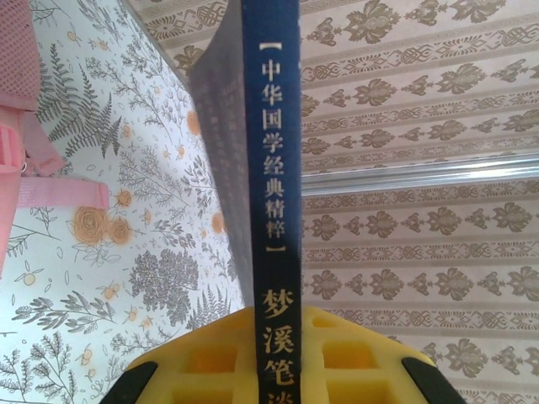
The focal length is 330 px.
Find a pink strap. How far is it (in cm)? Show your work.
Pixel: (40, 191)
Endpoints: (63, 178), (63, 205)
Size in the image = 205 - 178 = 27 px
Real size ≈ 2.5 cm
Distance from the camera = focal length · real size / size in the image = 330 · 2.5 / 27 = 30.6 cm
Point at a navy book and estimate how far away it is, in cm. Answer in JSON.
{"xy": [257, 54], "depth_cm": 5.3}
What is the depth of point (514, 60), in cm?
49.3
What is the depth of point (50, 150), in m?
0.292
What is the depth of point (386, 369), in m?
0.060
